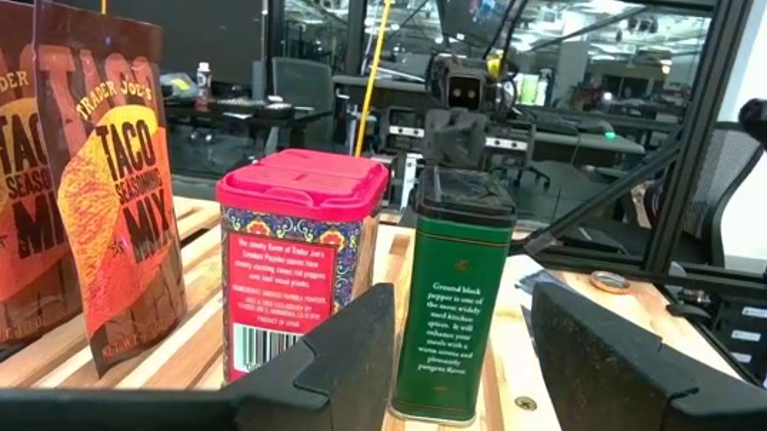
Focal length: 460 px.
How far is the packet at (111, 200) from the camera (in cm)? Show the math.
Physical size ~ 13.2 cm
Endpoints: (95, 14), (126, 359)
Size in the image = sqrt((126 - 95)**2 + (359 - 14)**2) = 346 px
Distance = focal length * physical size / size in the image = 460 * 13.2 / 346 = 17.5 cm
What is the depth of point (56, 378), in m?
0.17
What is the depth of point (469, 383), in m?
0.16
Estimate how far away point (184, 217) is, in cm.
35.6
